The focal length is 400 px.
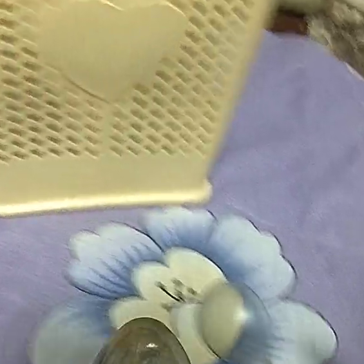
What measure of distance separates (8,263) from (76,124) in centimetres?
7.6

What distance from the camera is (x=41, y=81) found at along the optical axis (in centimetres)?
16.1

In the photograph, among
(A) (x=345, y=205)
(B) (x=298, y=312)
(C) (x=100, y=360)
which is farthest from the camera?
(A) (x=345, y=205)

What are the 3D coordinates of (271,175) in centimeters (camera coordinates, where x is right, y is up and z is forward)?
(6.1, 0.6, 26.7)

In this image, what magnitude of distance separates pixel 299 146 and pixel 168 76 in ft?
0.51

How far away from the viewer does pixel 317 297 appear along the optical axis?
198 millimetres

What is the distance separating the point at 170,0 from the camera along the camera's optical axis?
15.0 cm

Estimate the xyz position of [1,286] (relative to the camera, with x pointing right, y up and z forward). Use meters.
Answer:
(-0.085, -0.047, 0.168)

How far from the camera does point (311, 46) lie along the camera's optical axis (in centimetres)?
46.7

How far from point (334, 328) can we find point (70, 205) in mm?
157

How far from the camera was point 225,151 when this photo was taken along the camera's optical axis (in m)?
0.28

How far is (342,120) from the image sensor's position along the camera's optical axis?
341 mm

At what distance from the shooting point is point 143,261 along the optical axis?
0.637 ft

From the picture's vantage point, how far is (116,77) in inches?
6.67

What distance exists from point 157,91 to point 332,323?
14.5 cm

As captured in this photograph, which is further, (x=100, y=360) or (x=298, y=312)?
(x=298, y=312)

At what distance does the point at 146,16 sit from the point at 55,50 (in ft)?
0.13

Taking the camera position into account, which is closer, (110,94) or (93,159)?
(110,94)

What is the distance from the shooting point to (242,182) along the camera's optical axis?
257 millimetres

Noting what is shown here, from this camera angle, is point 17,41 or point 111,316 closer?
point 17,41

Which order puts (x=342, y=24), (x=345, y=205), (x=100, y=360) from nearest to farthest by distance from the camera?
1. (x=100, y=360)
2. (x=345, y=205)
3. (x=342, y=24)

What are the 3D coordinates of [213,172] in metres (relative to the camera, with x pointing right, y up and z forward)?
(0.021, 0.007, 0.260)

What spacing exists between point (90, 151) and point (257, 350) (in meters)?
0.13
